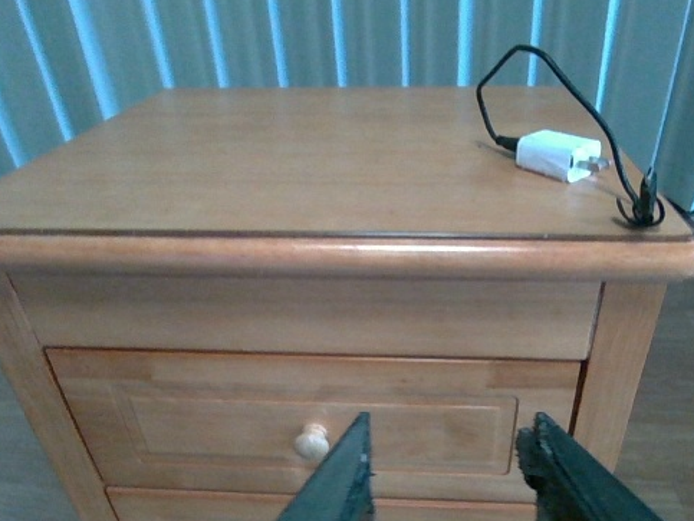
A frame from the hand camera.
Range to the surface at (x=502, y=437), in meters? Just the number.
0.398

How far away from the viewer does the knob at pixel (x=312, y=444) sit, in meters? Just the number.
0.402

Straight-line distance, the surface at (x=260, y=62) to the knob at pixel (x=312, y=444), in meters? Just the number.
1.167

